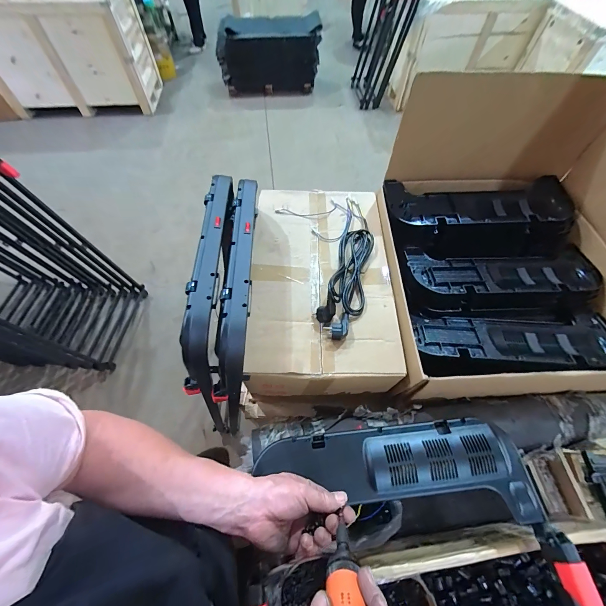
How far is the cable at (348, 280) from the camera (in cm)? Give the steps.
Opposite edges: (368, 228), (331, 339)
Physical span ≈ 27.4 cm
Span in the image = √((368 - 331)² + (339 - 228)²) = 117 px
Focal length ≈ 280 px
Distance = focal length · physical span / span in the image = 280 · 27.4 / 117 = 65.6 cm
